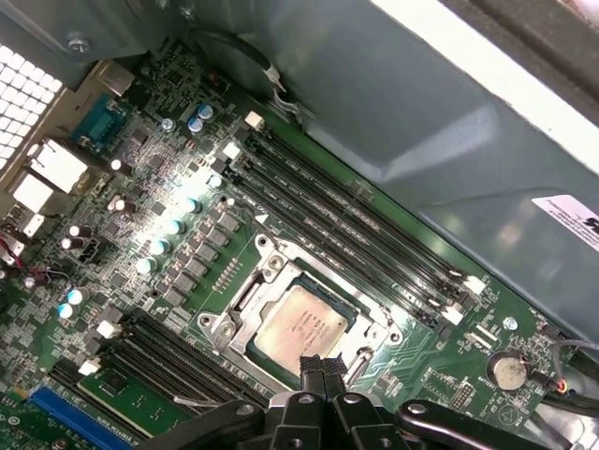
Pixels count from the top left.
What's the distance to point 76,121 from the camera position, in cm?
19.3 centimeters.
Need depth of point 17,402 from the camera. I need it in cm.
19.4 centimeters.
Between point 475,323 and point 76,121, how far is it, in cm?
25.1 centimeters.
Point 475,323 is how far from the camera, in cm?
22.0 centimeters.
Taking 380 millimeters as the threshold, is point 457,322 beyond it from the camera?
Nope.
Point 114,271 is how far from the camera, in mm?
211 millimeters.
